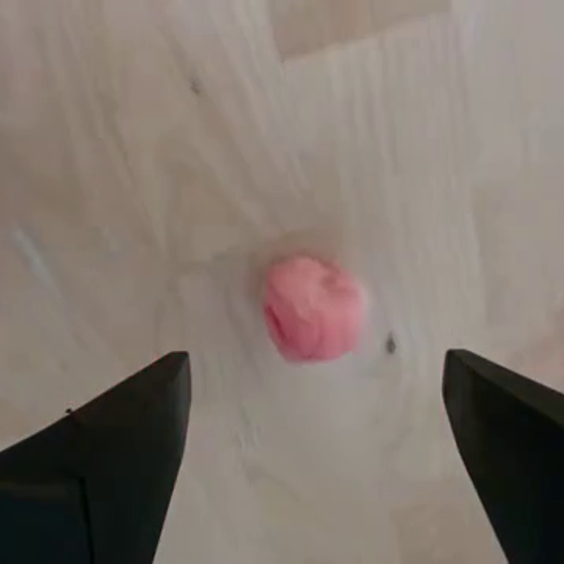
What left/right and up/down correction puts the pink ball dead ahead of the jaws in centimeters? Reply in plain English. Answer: 0.3 cm to the right and 0.4 cm up to line up with the pink ball.
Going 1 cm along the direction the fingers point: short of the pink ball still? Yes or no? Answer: yes
